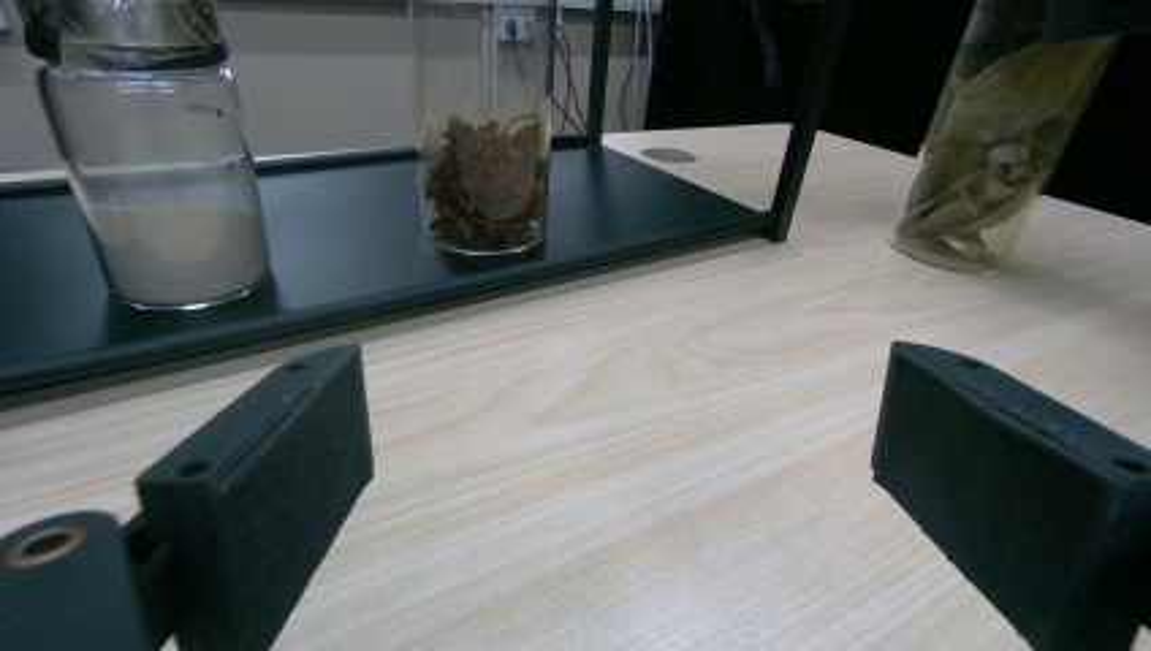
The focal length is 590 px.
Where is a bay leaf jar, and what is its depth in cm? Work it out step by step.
Location: (1022, 80)
Opposite edges: (937, 108), (1053, 166)
Size in pixels = √((1053 − 937)² + (166 − 108)²) = 130 px
Real size ≈ 6.6 cm
Distance from the camera = focal length × real size / size in pixels = 590 × 6.6 / 130 = 30.0 cm
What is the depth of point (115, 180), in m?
0.197
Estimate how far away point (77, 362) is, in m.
0.185
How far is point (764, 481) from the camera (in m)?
0.182
